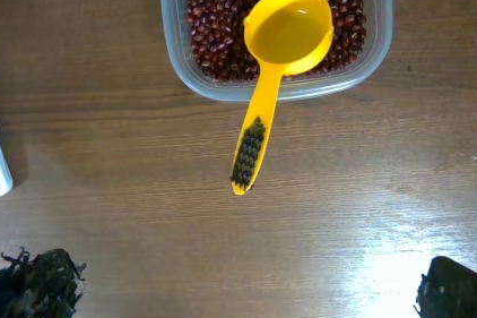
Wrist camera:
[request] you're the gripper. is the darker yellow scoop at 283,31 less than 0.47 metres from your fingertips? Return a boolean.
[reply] True
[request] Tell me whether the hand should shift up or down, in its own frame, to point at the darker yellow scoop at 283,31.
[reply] Up
